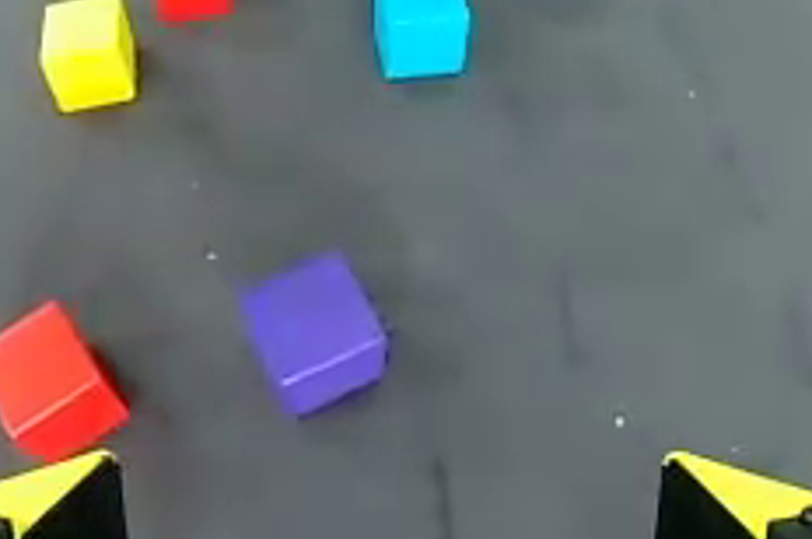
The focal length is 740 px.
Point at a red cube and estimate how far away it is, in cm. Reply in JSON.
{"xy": [50, 390], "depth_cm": 17.1}
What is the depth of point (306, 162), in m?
0.253
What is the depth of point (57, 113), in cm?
26.0
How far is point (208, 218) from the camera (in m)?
0.238
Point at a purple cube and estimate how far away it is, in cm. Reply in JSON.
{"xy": [313, 327], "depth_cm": 18.8}
